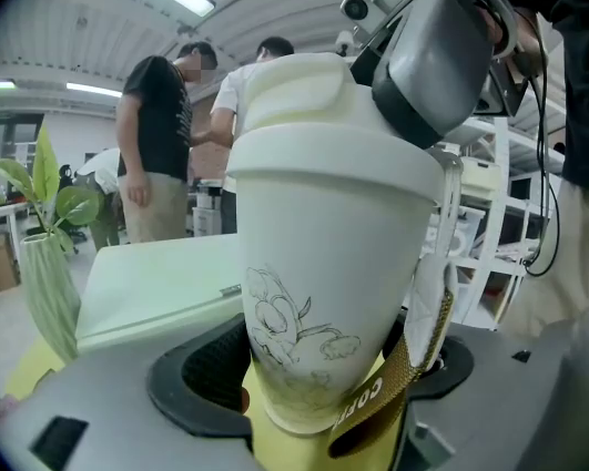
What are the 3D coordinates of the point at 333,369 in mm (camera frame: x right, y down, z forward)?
(18, 70, 72)

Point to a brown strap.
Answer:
[382,400]

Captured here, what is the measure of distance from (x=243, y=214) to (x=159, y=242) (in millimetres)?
345

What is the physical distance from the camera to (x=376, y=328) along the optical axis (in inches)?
2.67

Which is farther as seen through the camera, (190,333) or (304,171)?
(190,333)

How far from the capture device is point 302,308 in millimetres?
64

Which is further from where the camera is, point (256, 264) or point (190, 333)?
point (190, 333)

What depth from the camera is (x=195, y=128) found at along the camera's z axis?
259.1 centimetres

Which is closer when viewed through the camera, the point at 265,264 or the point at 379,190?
the point at 379,190

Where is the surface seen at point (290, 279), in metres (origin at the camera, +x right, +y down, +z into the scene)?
(-0.002, 0.017, 0.062)

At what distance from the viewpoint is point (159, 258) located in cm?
23.2

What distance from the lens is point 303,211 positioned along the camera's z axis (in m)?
0.053

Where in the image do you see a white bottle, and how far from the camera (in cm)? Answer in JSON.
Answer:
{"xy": [318, 227], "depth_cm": 5.2}

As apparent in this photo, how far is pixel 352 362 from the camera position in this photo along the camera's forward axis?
0.070 meters

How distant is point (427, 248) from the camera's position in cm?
84.1

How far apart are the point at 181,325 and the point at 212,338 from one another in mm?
83

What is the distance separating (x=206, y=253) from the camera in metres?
0.283

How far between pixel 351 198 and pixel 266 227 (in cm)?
3.2

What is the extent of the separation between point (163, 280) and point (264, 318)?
179 mm
